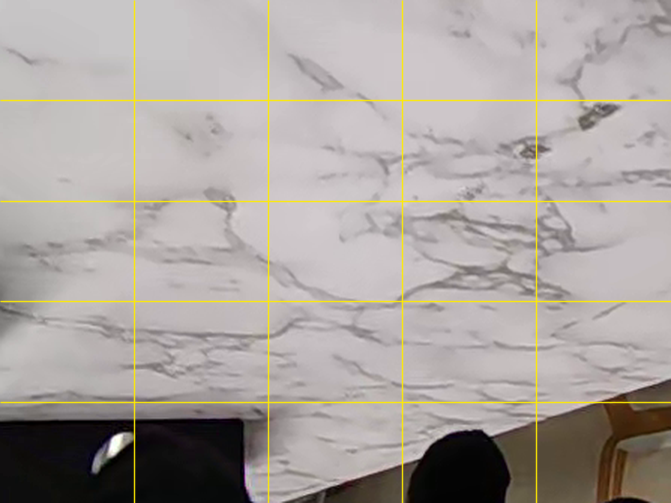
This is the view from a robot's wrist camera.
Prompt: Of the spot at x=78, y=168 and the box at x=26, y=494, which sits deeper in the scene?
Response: box at x=26, y=494

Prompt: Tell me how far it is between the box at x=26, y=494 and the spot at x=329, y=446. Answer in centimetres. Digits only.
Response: 19.5

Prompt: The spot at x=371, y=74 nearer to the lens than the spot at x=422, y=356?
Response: Yes

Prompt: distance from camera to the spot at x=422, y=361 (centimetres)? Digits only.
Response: 44.2

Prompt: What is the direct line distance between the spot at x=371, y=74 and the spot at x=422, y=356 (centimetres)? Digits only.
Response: 23.2

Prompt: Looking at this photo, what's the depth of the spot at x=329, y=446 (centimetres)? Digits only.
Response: 59.9

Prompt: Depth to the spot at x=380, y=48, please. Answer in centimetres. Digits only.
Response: 22.0

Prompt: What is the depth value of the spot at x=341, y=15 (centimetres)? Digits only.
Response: 21.1

